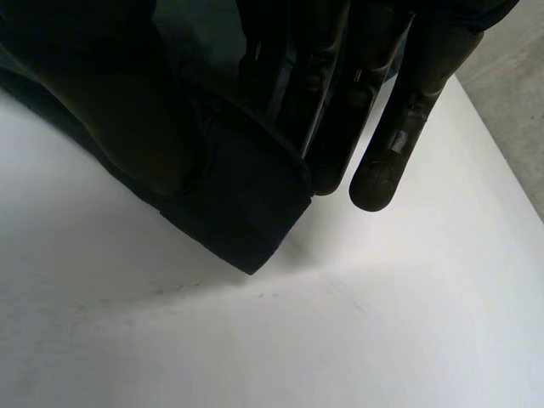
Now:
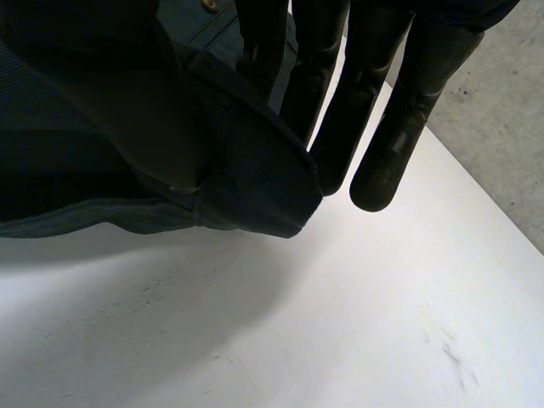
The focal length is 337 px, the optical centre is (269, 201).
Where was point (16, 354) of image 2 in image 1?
out of view
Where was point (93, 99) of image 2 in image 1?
on the gripper
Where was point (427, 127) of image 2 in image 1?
[527, 199]
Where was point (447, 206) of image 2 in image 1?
out of view
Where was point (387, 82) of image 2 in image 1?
[491, 136]
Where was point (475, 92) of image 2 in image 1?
out of view
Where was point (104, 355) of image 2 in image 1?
[55, 384]
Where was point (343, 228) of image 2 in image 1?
[430, 289]
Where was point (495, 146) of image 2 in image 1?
out of view
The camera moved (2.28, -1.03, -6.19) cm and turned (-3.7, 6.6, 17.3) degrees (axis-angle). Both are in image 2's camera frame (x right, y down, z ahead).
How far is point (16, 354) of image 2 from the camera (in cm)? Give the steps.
Match in image 1: out of view, so can't triangulate
Depth by eye: about 12.7 cm
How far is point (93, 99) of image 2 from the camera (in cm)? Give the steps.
Match in image 1: it moves with the camera, so can't triangulate
Depth by eye: about 6.9 cm
